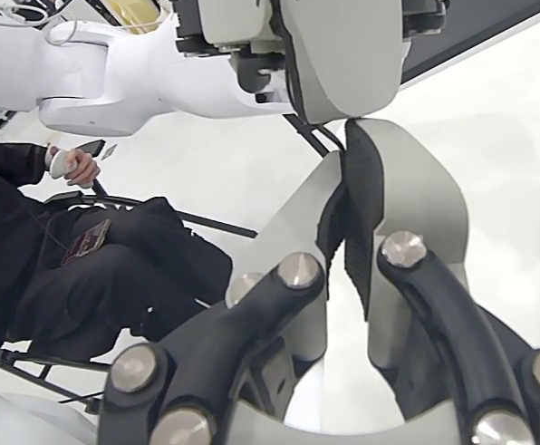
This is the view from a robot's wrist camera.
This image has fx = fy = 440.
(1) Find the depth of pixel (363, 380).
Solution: 37.3 cm
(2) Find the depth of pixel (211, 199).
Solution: 174.8 cm
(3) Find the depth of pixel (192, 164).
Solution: 200.6 cm
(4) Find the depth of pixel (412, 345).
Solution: 8.4 cm
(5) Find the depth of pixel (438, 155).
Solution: 42.5 cm
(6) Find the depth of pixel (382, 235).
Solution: 8.9 cm
